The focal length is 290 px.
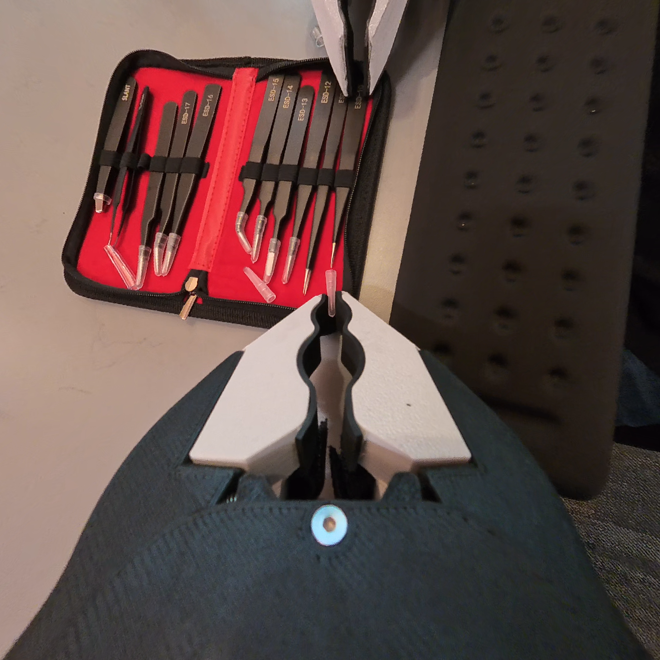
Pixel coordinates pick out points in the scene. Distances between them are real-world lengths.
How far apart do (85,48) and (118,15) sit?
0.116 ft

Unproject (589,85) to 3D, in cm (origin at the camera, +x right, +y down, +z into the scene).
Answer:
(12.4, -11.6, 13.4)

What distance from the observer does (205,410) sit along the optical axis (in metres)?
0.075

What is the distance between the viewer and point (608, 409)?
0.118 m

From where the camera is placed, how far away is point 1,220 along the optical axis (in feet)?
0.677

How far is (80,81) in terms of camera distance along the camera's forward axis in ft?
0.692

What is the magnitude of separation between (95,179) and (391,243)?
0.193 meters

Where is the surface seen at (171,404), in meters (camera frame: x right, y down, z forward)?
(-0.092, 0.043, 0.169)

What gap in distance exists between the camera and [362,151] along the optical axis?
0.161 m

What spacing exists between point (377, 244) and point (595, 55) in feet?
0.437

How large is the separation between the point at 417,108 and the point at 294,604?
22.0cm

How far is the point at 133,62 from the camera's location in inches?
7.45

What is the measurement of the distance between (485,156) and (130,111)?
0.222m

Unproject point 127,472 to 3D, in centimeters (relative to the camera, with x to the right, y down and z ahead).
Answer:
(-4.3, 3.0, 6.2)

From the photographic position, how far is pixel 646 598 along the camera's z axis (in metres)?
0.731

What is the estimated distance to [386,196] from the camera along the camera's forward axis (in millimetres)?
165

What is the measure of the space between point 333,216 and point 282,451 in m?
0.135

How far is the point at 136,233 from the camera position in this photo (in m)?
0.182

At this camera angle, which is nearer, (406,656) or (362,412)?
(406,656)

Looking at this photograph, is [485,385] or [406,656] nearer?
[406,656]

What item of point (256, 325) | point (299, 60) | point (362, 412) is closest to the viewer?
point (362, 412)

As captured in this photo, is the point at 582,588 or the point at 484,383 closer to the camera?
the point at 582,588

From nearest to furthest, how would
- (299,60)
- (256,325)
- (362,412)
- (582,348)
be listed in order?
(362,412) → (582,348) → (256,325) → (299,60)
